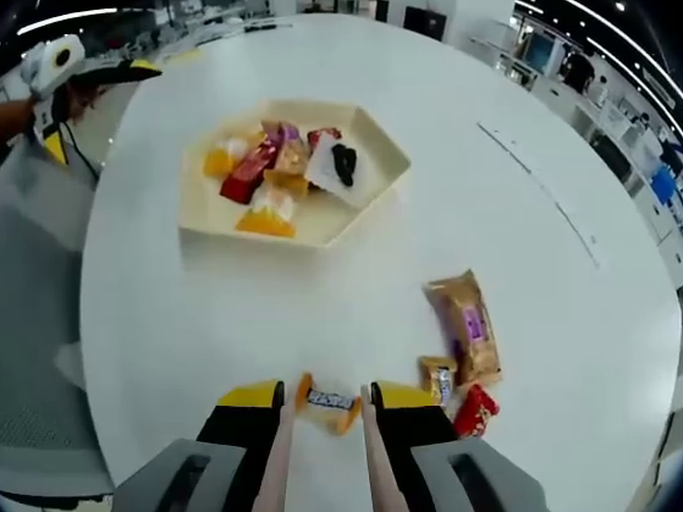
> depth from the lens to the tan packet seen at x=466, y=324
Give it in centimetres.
Close to 15.7cm.
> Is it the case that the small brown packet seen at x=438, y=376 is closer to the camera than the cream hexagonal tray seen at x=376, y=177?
yes
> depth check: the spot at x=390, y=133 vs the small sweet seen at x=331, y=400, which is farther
The spot at x=390, y=133 is further.
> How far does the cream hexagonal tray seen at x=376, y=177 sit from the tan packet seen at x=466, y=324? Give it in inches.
About 6.0in.
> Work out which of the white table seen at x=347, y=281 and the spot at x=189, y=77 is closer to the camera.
The white table seen at x=347, y=281, it seems.
